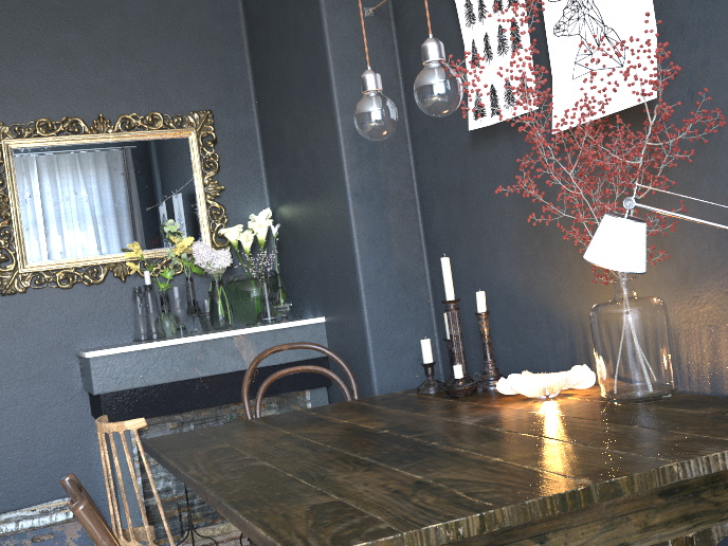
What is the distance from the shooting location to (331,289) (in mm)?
3956

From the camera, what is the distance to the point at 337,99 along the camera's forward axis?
3.65 metres

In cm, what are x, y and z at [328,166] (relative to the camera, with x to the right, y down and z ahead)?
(-14, -43, 380)

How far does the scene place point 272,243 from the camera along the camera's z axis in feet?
15.3

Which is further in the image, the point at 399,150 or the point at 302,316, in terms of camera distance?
the point at 302,316

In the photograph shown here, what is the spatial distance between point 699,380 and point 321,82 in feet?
6.70

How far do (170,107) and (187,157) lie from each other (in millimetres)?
252

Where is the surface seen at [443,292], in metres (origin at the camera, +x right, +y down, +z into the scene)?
(0.31, 0.08, 3.64)

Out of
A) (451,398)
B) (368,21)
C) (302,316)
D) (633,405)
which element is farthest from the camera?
(302,316)

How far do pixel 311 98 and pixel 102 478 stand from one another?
6.45 feet

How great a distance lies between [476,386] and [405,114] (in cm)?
145

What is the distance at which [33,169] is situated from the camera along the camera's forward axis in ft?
14.0

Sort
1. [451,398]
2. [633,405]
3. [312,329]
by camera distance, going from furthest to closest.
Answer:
[312,329] > [451,398] > [633,405]

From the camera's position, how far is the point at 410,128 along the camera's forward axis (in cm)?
374

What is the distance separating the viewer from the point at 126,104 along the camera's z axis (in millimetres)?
4459

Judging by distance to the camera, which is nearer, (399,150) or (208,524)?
(399,150)

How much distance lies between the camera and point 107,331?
4363 mm

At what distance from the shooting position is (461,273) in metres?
3.47

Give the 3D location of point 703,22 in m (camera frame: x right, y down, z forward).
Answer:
(0.79, -0.58, 2.16)

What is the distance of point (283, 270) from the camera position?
15.1ft

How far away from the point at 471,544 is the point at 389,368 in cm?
212

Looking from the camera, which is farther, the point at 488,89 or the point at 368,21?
the point at 368,21

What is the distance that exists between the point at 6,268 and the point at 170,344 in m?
0.91
